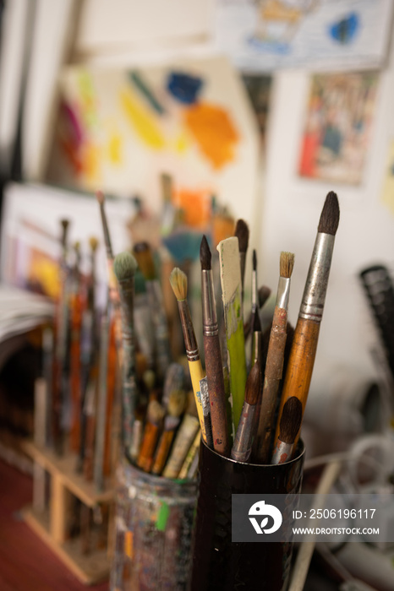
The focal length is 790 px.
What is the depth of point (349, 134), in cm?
83.7
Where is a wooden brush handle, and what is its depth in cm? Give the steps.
Position in the image: (270, 386)
Opposite edges: (260, 460), (282, 308)
Apparent size = sqrt((282 - 260)**2 + (460 - 308)**2) = 154 px
Physical size ~ 10.9 cm
Distance = focal length * physical size / apparent size = 790 * 10.9 / 154 = 55.9 cm
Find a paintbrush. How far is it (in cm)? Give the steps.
Position in the image: (310, 307)
Opposite edges: (275, 439), (333, 193)
Apparent size = sqrt((333 - 275)**2 + (439 - 193)**2) = 253 px
Physical size ~ 17.5 cm
Distance = focal length * physical size / apparent size = 790 * 17.5 / 253 = 54.6 cm
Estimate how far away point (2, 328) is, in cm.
84.2
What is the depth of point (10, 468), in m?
0.951
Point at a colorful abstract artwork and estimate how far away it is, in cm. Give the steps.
Position in the image: (156, 130)
Opposite edges: (58, 128), (256, 133)
Apparent size = sqrt((256 - 58)**2 + (133 - 128)**2) = 198 px
Physical size ~ 25.8 cm
Distance = focal length * physical size / apparent size = 790 * 25.8 / 198 = 102.9 cm
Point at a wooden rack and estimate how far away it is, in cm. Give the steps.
Position in the image: (58, 512)
Opposite edges: (46, 448), (89, 583)
Apparent size = sqrt((89 - 46)**2 + (583 - 448)**2) = 142 px
Physical size ~ 14.3 cm
Distance = focal length * physical size / apparent size = 790 * 14.3 / 142 = 79.6 cm
